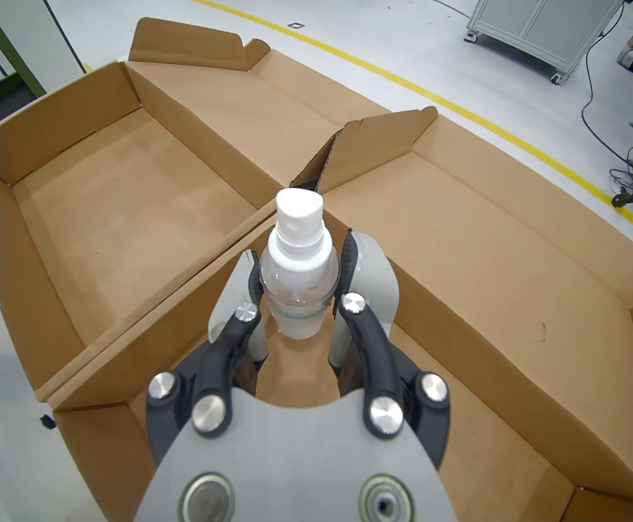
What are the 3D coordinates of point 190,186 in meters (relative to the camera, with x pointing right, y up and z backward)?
(-0.136, 0.077, -0.275)

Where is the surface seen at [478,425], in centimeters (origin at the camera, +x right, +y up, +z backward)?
(14.0, -14.0, -17.7)

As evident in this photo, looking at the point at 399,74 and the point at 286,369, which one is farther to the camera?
the point at 399,74

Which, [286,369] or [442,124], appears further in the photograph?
[442,124]

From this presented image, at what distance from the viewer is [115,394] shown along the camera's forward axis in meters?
0.165

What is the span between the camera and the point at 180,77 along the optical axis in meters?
0.294

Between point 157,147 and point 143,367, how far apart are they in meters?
0.270

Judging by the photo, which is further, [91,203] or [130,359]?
[91,203]

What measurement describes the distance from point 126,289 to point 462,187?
0.385 m

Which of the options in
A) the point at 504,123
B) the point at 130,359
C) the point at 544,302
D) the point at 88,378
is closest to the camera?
the point at 88,378

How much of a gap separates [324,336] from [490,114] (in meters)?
1.978

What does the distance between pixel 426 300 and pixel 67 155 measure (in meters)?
0.453

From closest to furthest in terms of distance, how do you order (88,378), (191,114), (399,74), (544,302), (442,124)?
(88,378), (544,302), (191,114), (442,124), (399,74)

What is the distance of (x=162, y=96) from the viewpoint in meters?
0.261

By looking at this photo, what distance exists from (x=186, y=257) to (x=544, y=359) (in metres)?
0.304

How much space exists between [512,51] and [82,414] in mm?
3425

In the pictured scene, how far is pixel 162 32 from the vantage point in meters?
0.295

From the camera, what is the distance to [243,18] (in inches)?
77.56

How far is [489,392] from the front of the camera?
0.172 meters

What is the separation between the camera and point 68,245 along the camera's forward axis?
240 millimetres

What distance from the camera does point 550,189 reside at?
0.258 meters

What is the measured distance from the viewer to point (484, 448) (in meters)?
0.171

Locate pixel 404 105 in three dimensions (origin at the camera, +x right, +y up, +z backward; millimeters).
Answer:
(600, 896, -1389)
